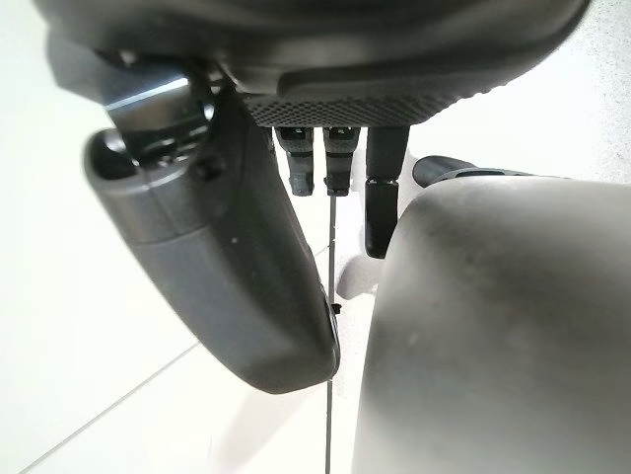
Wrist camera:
The spot at pixel (453, 298) has a depth from the camera of 7 cm.
The spot at pixel (598, 63) sits 43 cm from the camera.
Between the spot at pixel (156, 384) and the spot at pixel (432, 277), the one lying at greater depth is the spot at pixel (156, 384).
The spot at pixel (302, 104) appears at a camera distance of 7 cm.
The depth of the spot at pixel (477, 220) is 8 cm.
Measured from the camera, the spot at pixel (415, 98) is 7 cm away.
